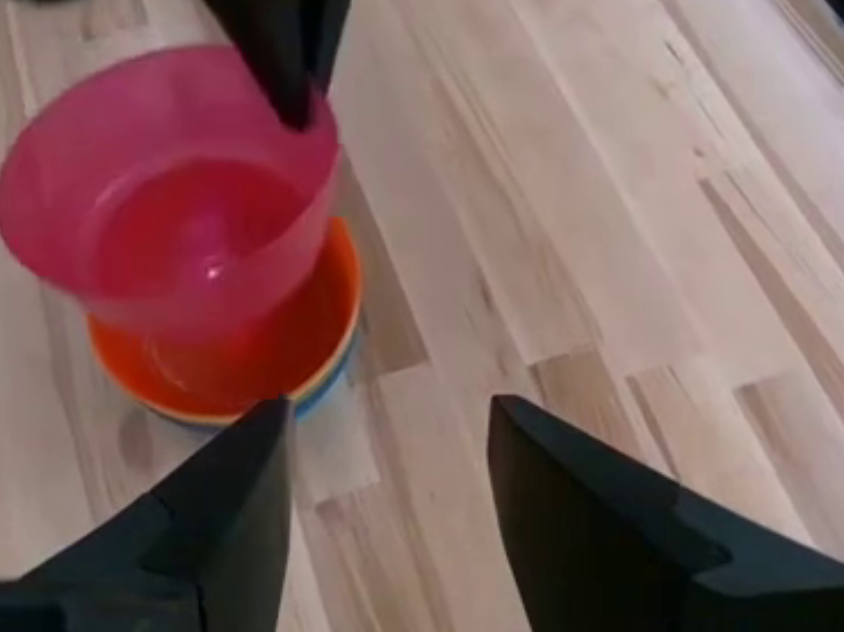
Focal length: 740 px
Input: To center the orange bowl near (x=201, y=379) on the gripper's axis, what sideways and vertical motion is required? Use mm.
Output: 68 mm to the left, 93 mm down
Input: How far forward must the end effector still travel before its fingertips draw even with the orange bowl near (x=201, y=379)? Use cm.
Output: 20 cm
